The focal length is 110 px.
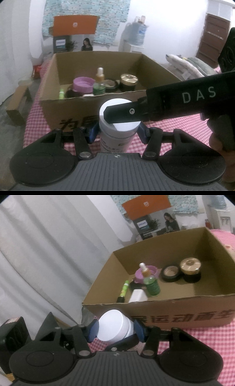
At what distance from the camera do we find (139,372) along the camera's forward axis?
43 mm

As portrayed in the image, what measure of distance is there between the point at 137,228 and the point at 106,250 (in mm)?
599

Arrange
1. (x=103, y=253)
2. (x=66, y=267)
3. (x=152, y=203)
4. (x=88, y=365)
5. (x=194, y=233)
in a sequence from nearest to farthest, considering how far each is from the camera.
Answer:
(x=88, y=365) → (x=194, y=233) → (x=152, y=203) → (x=66, y=267) → (x=103, y=253)

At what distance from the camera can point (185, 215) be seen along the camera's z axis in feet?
3.36

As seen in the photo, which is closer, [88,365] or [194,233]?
[88,365]

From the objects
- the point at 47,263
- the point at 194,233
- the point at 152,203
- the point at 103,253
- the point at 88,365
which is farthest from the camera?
the point at 103,253

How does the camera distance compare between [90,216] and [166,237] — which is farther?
[90,216]

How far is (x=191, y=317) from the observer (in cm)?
14.0

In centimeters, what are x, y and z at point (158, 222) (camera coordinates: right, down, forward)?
(39.0, -70.4, 84.0)

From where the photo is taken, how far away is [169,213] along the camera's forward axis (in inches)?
28.49

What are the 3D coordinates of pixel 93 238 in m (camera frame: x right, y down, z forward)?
(-0.301, -0.719, 1.242)

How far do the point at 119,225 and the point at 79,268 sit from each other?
829 millimetres

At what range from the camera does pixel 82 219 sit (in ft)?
3.59

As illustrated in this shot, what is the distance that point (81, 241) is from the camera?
3.697 feet

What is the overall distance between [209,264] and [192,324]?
208 millimetres

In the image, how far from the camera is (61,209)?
85.1 centimetres

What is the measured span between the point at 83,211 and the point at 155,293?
138.9cm

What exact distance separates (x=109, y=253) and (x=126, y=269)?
1.23m

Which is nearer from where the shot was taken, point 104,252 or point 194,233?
point 194,233

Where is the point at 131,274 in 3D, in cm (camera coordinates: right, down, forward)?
(5.1, -7.5, 39.5)

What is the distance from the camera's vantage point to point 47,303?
2.898 feet

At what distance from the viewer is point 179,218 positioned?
1123 mm
